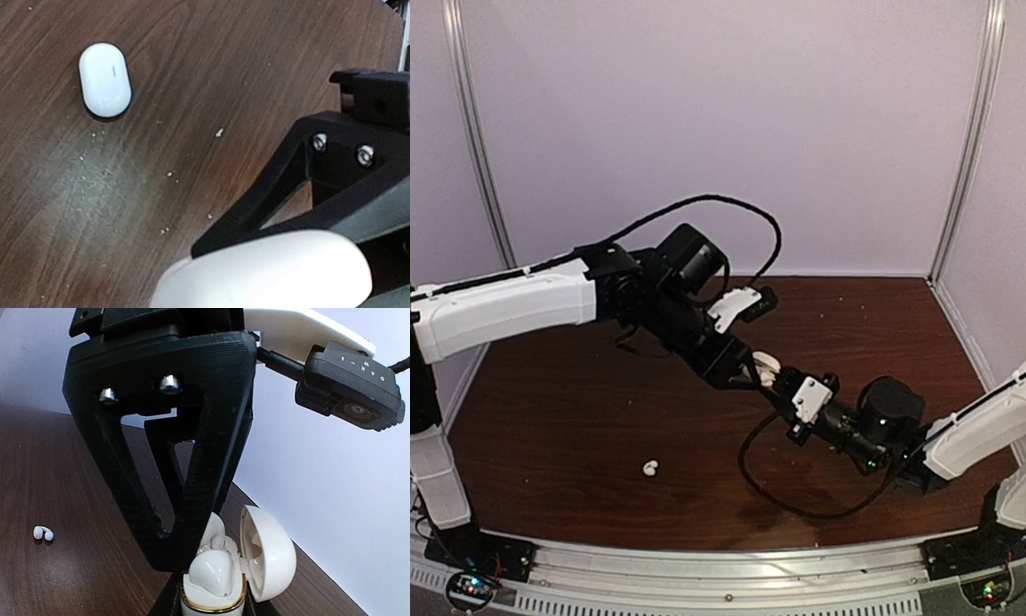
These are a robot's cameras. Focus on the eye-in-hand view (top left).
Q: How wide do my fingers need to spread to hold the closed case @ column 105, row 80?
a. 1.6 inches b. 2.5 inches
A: a.
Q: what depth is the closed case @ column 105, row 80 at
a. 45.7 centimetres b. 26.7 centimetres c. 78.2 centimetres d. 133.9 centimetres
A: b.
